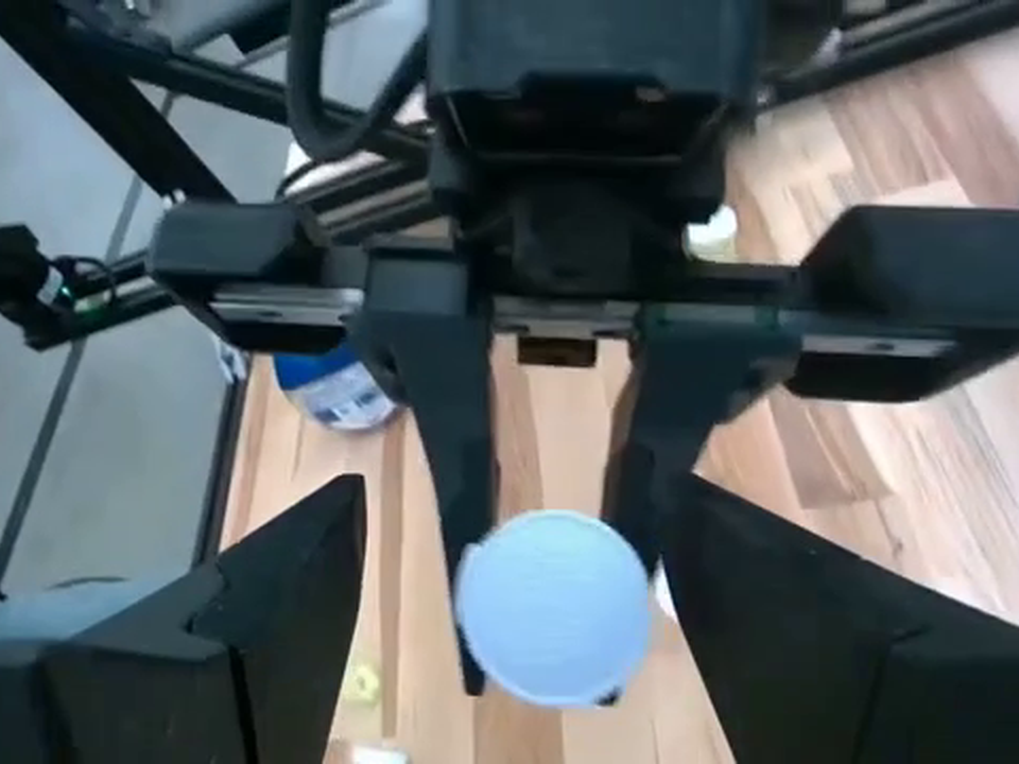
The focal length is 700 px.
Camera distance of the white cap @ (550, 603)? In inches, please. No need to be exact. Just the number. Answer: 4
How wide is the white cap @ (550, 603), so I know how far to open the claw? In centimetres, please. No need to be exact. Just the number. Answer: 3
